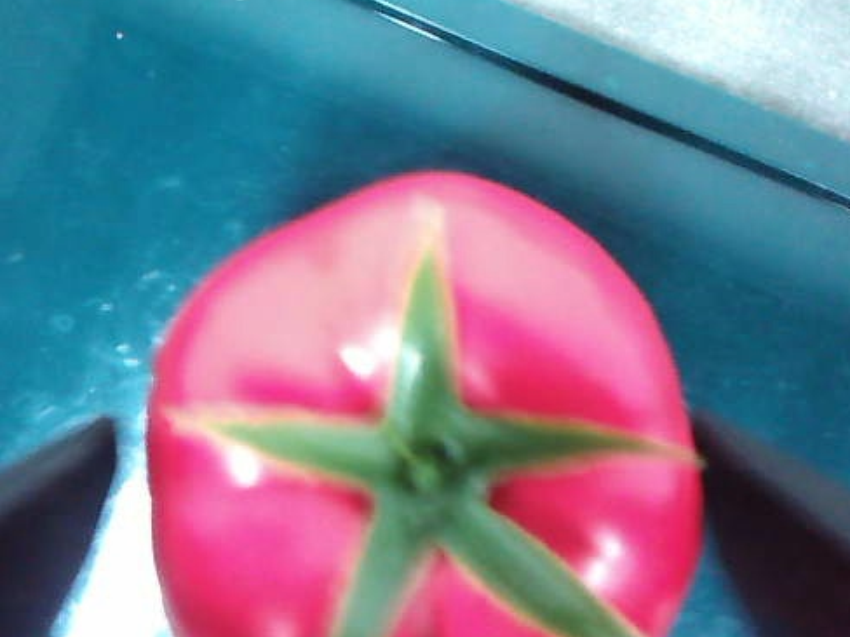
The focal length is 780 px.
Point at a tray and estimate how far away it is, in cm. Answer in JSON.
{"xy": [134, 63], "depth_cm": 15.7}
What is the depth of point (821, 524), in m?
0.088
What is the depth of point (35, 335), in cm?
15.6
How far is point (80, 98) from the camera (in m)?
0.157
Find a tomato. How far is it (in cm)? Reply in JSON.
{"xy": [420, 460], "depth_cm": 8.6}
